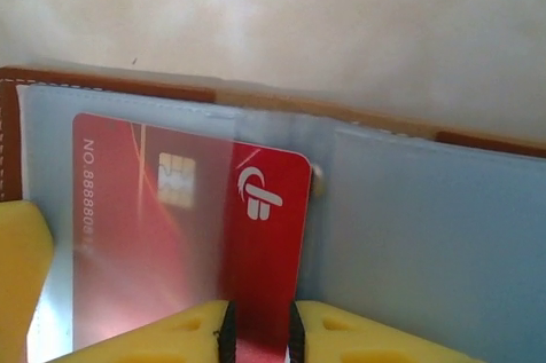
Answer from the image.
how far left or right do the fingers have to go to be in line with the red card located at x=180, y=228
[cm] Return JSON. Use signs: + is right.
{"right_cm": -1.8}
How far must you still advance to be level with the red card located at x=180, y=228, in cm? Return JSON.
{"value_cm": 1.1}
